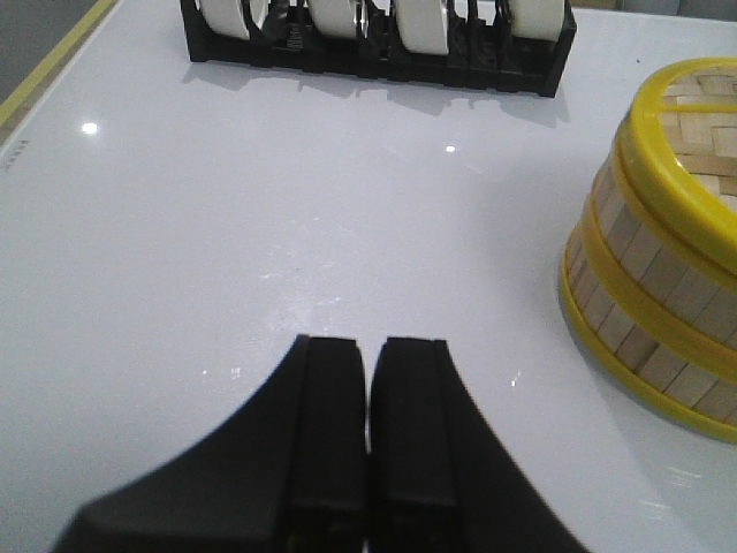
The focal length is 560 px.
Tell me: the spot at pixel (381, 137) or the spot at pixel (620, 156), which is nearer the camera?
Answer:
spot at pixel (620, 156)
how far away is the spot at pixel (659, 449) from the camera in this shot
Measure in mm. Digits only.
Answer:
354
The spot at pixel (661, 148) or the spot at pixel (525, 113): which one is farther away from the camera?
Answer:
spot at pixel (525, 113)
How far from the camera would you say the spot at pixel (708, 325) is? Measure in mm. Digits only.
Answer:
311
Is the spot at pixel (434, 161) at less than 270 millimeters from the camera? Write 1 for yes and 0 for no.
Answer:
0
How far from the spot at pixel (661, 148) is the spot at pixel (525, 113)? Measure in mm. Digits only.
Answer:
287
